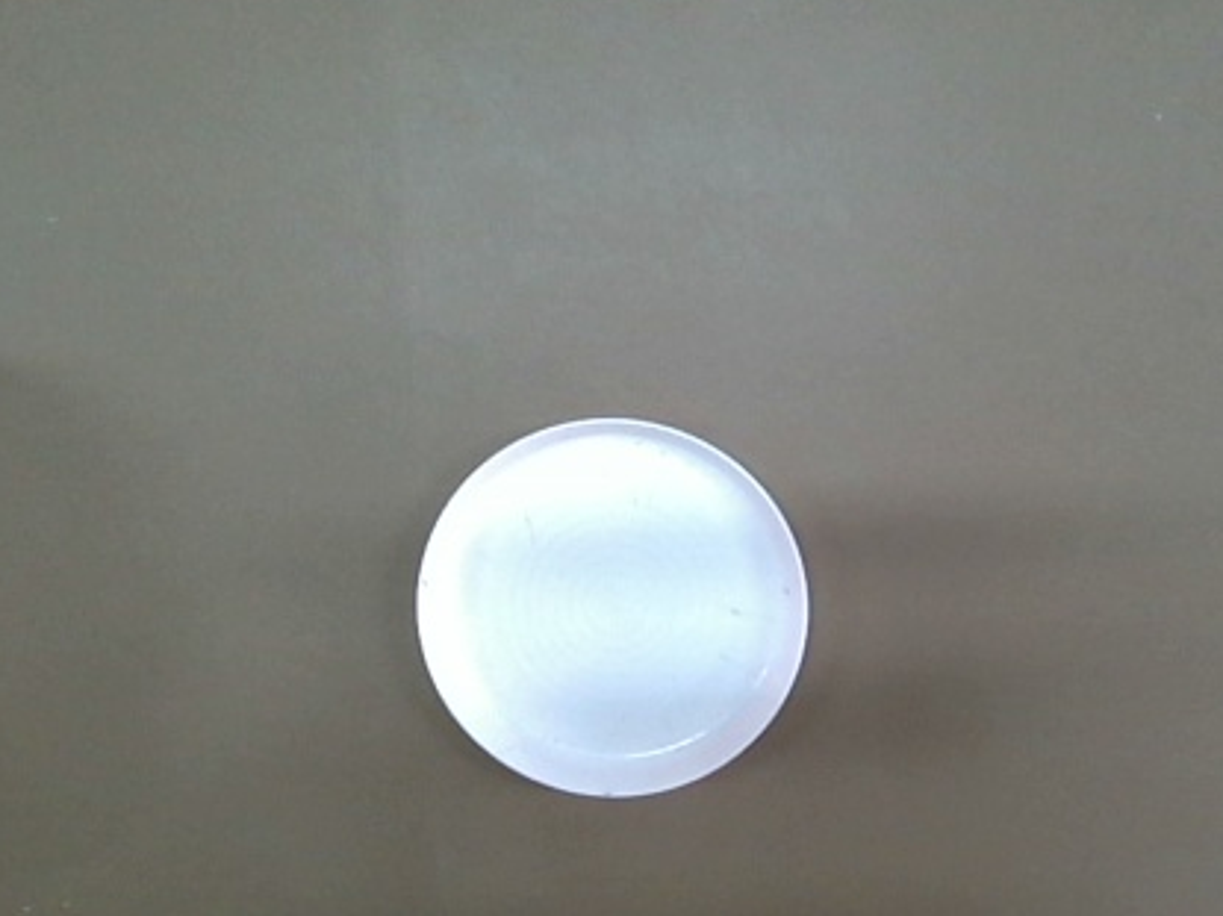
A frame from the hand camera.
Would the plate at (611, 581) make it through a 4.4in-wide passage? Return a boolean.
False
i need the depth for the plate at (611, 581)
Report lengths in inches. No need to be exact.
About 22in.
